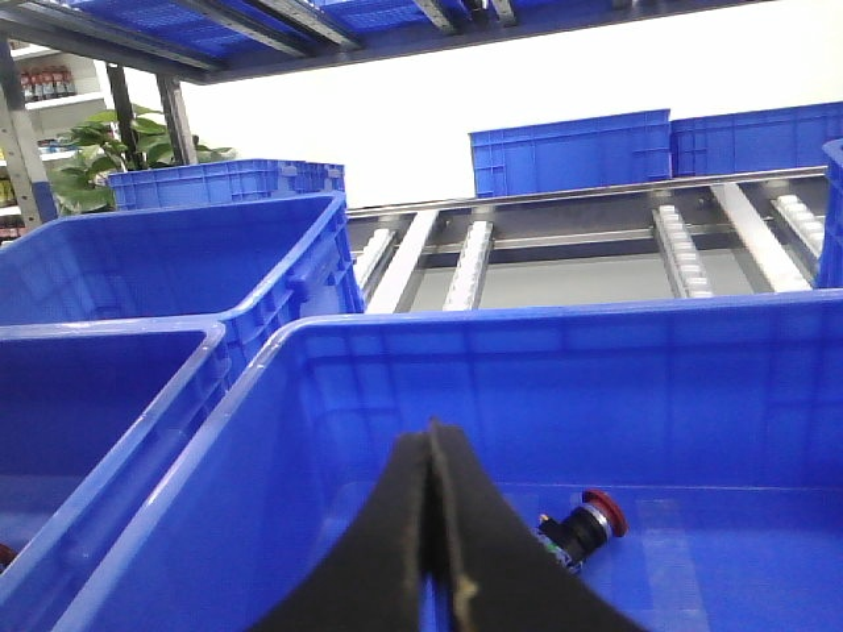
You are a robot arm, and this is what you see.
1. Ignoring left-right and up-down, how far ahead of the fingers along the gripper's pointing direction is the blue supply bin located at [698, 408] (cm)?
31 centimeters
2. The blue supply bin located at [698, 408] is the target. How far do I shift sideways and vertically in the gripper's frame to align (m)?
0.20 meters to the right and 0.17 meters down
